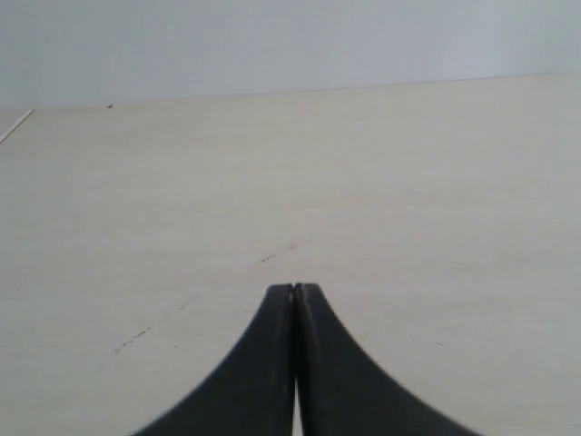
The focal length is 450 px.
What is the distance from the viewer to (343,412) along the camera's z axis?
63 mm

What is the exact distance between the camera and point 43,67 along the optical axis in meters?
0.63

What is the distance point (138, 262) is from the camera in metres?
0.38

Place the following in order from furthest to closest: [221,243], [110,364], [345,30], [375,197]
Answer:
1. [345,30]
2. [375,197]
3. [221,243]
4. [110,364]

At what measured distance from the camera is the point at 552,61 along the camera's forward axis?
2.128ft

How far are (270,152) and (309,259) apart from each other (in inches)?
7.44

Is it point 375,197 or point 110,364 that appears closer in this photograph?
point 110,364

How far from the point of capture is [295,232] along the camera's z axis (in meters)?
0.41

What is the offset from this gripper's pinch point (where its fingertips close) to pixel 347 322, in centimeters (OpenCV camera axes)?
(4.0, 5.7, 20.2)

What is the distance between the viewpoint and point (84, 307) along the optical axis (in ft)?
1.14

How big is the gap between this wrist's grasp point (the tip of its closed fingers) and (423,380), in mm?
200

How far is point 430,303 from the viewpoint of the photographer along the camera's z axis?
0.33 m

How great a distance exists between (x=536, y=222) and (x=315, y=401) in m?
0.39

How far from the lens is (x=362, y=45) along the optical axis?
62.4cm

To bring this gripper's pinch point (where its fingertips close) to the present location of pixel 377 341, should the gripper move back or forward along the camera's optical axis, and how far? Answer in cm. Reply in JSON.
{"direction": "forward", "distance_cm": 18.7}

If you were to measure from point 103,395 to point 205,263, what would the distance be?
124 millimetres

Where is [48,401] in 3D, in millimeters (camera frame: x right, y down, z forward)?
(-152, 129, 286)

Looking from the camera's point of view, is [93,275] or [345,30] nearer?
[93,275]

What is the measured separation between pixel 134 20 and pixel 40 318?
40.7 cm

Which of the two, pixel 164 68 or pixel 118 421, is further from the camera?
pixel 164 68

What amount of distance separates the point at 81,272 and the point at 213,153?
0.683ft

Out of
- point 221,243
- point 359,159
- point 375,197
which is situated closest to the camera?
point 221,243

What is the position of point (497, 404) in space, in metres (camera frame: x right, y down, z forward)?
(0.124, 0.122, 0.267)

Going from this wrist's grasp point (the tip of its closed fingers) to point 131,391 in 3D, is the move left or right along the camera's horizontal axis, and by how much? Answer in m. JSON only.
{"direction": "left", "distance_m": 0.102}

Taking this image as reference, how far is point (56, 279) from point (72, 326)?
0.06 m

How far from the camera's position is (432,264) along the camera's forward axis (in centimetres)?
36.3

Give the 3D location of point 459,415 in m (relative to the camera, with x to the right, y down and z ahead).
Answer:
(0.099, 0.127, 0.263)
